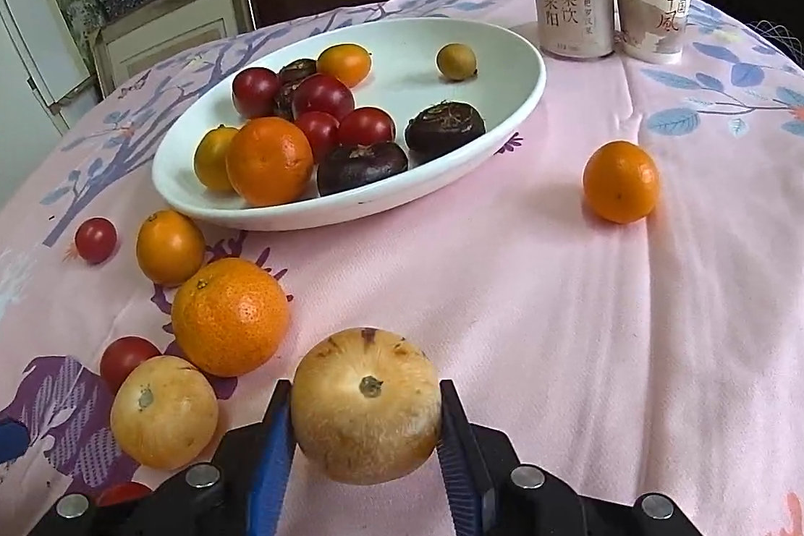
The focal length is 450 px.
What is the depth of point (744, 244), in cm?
14.2
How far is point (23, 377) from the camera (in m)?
0.21
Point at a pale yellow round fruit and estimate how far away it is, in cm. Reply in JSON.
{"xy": [365, 405], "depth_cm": 10.2}
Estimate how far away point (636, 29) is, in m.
0.25
